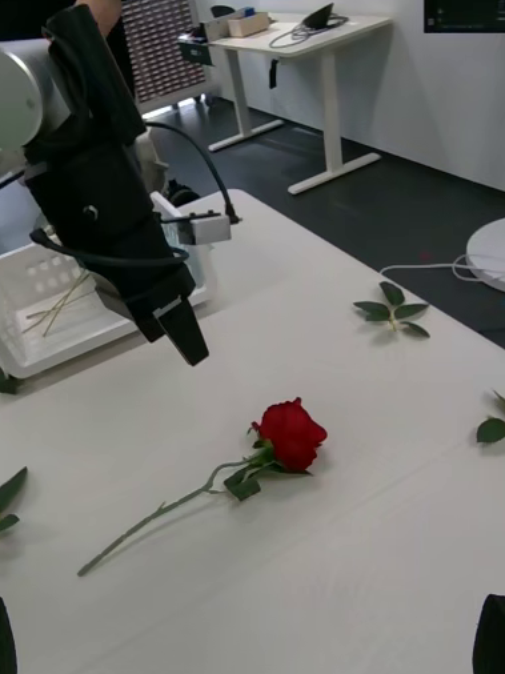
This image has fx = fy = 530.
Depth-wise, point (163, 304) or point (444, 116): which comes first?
point (163, 304)

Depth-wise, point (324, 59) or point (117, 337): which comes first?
point (117, 337)

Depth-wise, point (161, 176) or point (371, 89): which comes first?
point (161, 176)

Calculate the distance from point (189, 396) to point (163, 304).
0.31 metres

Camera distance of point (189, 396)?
0.73 metres

